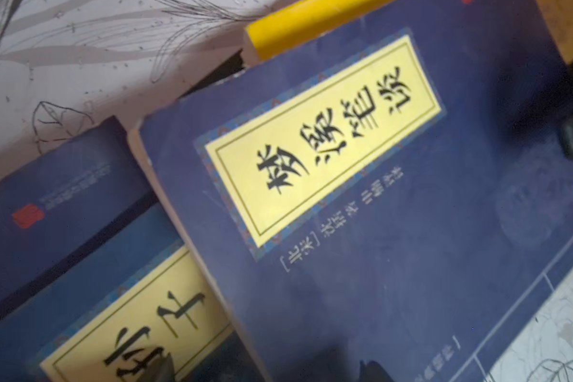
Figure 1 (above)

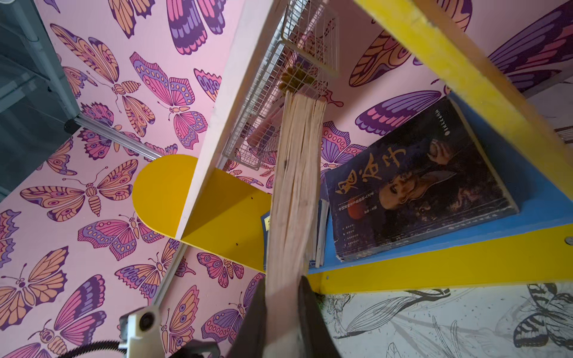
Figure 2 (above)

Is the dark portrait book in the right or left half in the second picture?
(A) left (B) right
B
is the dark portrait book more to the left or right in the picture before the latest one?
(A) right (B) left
A
